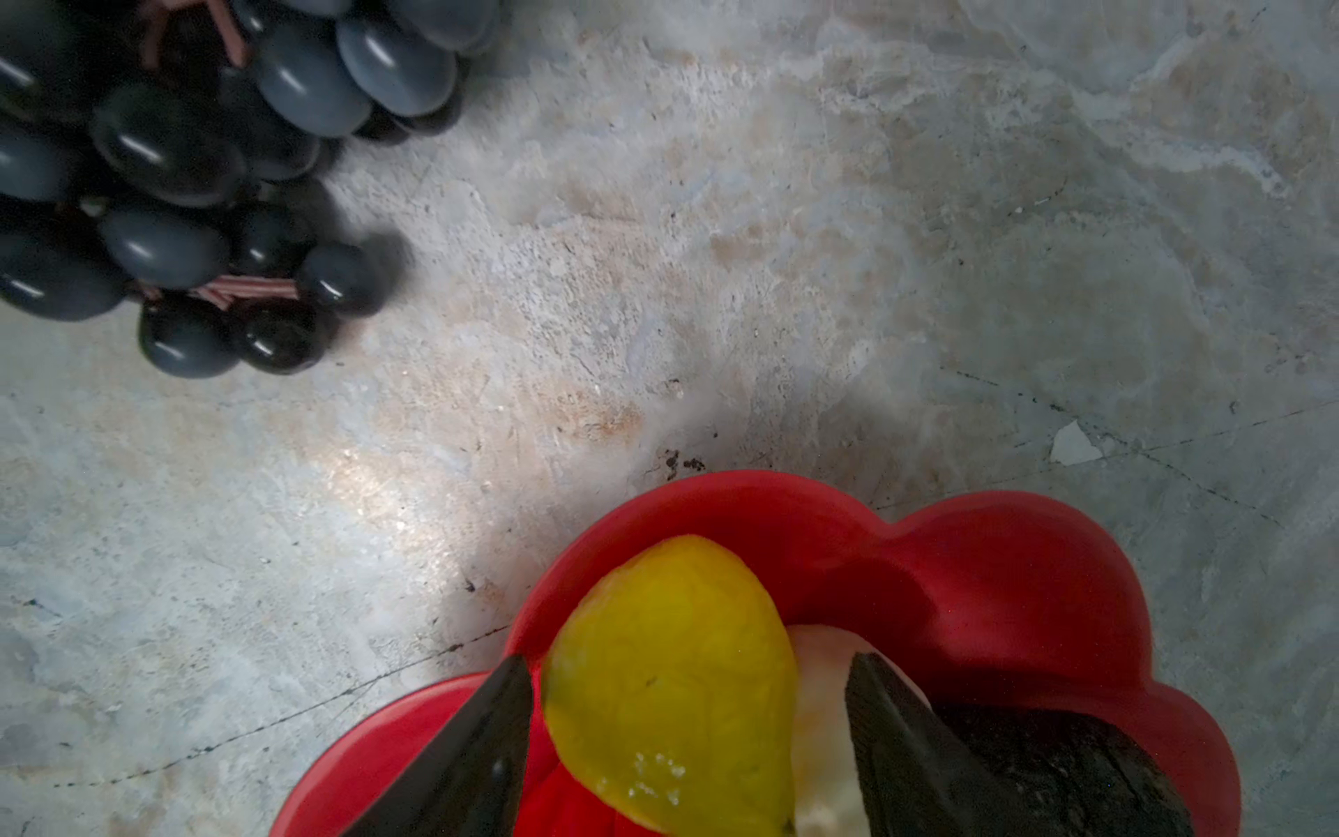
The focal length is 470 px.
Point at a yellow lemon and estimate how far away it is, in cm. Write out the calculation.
Position in the image: (667, 692)
Edge pixels: (542, 686), (796, 686)
Span in the image = 796 − 542 = 254 px
Physical span ≈ 4.6 cm
Depth = focal length × physical span ÷ span in the image = 470 × 4.6 ÷ 254 = 8.5 cm
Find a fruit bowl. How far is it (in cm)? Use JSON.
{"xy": [992, 591], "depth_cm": 12.8}
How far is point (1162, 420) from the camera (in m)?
0.177
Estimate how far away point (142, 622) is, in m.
0.135
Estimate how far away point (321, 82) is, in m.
0.092
